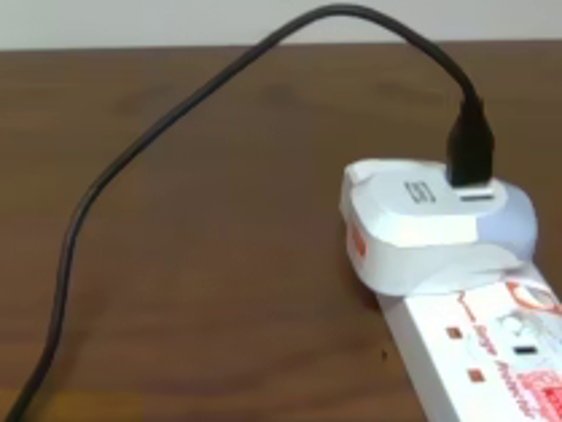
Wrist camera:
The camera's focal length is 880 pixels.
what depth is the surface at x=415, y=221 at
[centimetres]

~34.9 centimetres

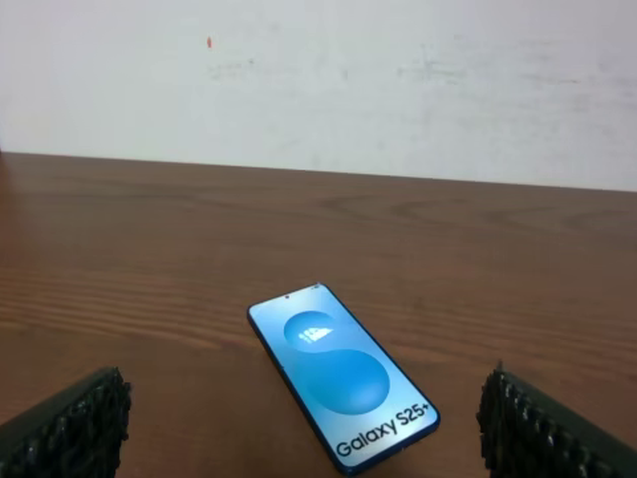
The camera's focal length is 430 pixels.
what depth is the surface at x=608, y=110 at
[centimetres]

~54.3 centimetres

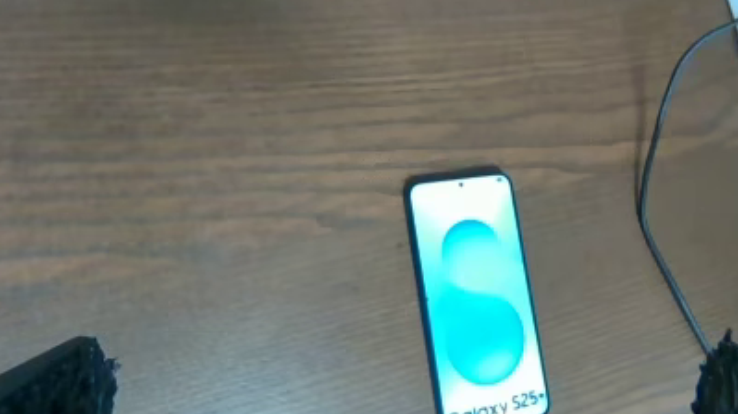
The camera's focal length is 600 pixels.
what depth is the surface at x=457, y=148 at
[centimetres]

~39.5 centimetres

